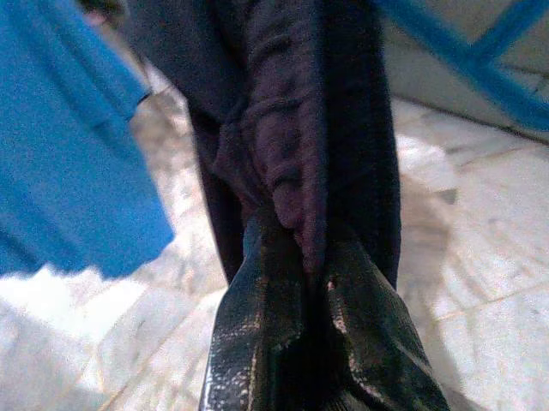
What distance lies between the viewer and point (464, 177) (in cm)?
92.7

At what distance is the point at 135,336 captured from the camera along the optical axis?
0.770 metres

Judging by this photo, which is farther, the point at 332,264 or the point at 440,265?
the point at 440,265

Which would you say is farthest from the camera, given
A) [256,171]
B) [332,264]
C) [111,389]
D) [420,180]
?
[420,180]

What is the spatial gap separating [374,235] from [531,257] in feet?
3.024

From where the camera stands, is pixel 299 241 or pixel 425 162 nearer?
pixel 299 241

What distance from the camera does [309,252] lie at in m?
0.068

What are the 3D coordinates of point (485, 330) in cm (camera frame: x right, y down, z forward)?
(43.8, 26.5, 72.6)

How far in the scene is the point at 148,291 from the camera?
82.8 centimetres

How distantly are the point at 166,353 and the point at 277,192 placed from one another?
774 mm

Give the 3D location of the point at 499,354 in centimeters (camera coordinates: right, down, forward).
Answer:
(45.0, 30.1, 69.6)

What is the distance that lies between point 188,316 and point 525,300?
2.460 feet

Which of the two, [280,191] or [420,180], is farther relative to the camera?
[420,180]

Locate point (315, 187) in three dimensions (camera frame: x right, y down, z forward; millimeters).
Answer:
(8, -4, 74)

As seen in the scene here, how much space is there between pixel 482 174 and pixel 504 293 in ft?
1.068

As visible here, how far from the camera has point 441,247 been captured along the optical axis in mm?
833

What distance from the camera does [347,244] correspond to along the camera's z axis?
6.9 cm

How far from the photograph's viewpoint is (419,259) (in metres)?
0.821

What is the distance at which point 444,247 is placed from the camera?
83.2cm

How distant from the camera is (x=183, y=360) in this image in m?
0.728

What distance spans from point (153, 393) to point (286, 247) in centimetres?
77.2

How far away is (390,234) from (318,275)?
0.042 m

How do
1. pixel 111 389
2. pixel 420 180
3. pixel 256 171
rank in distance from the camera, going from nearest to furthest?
pixel 256 171
pixel 111 389
pixel 420 180
